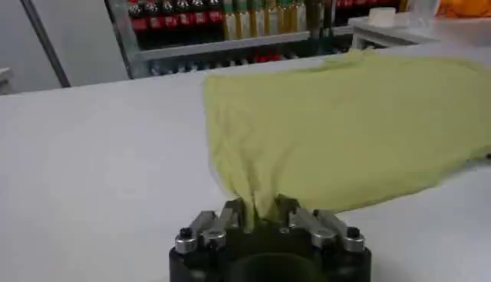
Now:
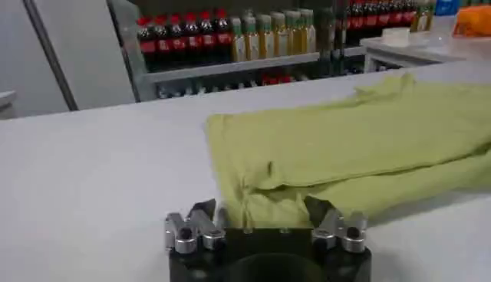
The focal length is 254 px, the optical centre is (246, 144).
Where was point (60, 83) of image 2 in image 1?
[51, 60]
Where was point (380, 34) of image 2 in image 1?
[367, 14]
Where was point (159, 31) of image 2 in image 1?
[151, 7]
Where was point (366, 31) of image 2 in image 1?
[354, 10]
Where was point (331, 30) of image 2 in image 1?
[320, 8]
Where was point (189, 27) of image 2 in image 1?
[181, 5]
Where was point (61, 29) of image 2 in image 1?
[49, 3]
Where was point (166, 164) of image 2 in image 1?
[160, 132]
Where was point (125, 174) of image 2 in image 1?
[125, 140]
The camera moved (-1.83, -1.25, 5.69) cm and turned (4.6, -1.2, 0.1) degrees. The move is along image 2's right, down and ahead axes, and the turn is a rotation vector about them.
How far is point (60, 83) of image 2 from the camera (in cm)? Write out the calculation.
Same point in image 1: (51, 60)
Lens distortion: small
Without the rotation = (51, 60) rotated by (-4.6, 1.2, -0.1) degrees = (63, 84)
Disparity in x = 63 − 60 = 3 px, too small to triangulate
Depth ≈ 171.0 cm
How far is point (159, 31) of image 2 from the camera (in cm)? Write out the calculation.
Same point in image 1: (151, 7)
Lens distortion: small
Without the rotation = (151, 7) rotated by (-4.6, 1.2, -0.1) degrees = (160, 33)
Disparity in y = 33 − 31 = 2 px, too small to triangulate
Depth ≈ 116.3 cm
